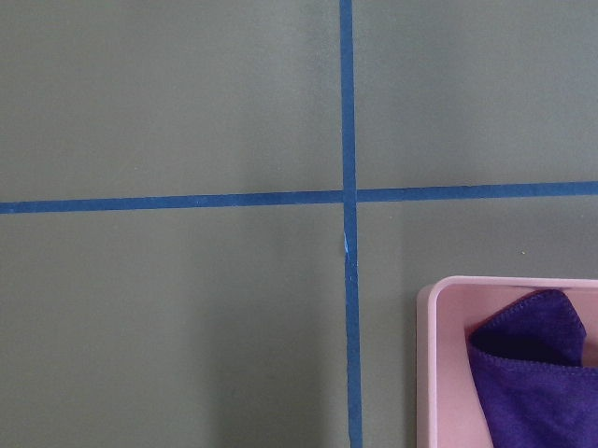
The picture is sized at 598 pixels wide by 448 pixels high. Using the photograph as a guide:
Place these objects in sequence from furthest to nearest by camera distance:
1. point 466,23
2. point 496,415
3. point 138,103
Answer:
point 138,103 → point 466,23 → point 496,415

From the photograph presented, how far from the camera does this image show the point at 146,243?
353mm

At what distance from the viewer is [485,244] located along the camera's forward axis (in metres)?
0.323

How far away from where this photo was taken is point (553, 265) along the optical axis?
0.317 meters

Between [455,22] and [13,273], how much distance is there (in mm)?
416

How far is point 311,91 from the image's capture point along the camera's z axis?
34.8 centimetres

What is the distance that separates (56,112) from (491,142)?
0.360 meters

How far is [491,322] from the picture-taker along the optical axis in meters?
0.312

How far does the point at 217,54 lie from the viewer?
1.178ft

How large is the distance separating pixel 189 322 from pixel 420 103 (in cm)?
25.1

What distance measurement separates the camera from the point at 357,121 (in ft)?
1.121

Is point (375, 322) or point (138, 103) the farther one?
point (138, 103)

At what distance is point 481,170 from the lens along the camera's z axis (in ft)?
1.075

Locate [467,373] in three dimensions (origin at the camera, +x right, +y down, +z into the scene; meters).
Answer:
(0.122, 0.111, 0.316)

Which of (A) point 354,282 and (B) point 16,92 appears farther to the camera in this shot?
(B) point 16,92

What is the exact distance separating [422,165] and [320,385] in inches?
7.29

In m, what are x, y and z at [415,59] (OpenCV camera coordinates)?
(0.091, -0.129, 0.340)

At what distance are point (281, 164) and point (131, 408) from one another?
0.228 meters

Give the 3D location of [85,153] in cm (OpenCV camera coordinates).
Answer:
(-18.2, -5.9, 36.5)

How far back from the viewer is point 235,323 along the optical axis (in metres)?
0.340

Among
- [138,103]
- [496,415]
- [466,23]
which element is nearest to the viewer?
[496,415]

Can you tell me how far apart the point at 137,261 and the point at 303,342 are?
0.489 ft

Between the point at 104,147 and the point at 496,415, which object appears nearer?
the point at 496,415
